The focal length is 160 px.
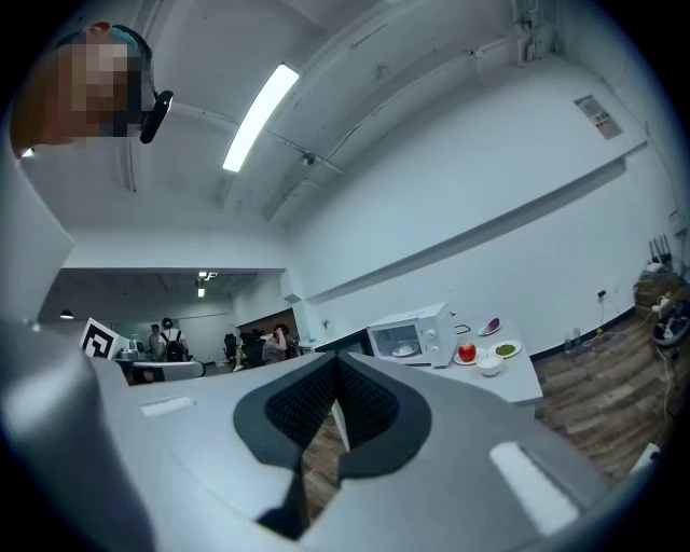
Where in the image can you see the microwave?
(413, 335)

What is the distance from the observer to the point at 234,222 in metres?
2.448

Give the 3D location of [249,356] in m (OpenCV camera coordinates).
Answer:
(-1.379, 1.227, 2.057)

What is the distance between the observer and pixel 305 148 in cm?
188.9

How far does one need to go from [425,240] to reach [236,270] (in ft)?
8.914

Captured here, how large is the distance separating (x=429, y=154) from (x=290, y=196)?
6.984ft

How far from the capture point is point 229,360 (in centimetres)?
441.5

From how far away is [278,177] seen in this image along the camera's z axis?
2.292m

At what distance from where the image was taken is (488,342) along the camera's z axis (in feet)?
2.079

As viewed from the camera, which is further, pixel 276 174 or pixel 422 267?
pixel 276 174

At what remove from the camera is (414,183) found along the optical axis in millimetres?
1607

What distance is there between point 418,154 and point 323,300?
8.340ft

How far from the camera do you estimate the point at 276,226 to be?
307.7 centimetres

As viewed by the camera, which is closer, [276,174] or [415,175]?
[415,175]

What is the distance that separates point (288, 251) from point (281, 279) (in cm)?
56.5

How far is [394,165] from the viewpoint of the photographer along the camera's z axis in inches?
68.81

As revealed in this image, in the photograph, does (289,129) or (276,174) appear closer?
(289,129)

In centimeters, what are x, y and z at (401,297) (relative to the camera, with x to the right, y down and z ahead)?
(71.0, 29.2, 191.1)
